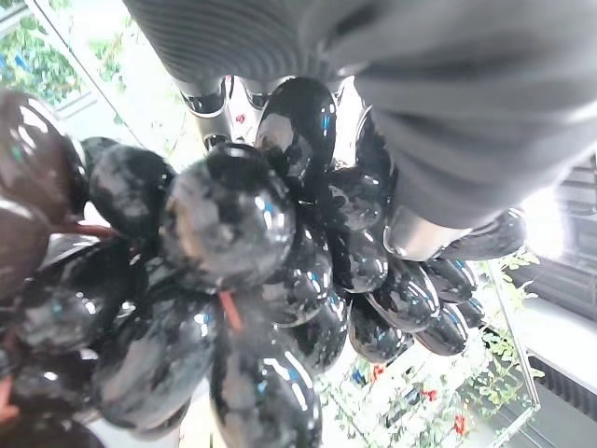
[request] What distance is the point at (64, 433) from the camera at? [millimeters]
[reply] about 73 millimeters
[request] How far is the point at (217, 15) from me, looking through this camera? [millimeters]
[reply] about 53 millimeters
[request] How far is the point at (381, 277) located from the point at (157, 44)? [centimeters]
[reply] about 7.7 centimeters
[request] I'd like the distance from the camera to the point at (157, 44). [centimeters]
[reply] about 6.5 centimeters
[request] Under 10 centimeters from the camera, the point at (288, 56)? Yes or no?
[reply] yes
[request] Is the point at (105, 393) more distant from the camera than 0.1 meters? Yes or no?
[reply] no
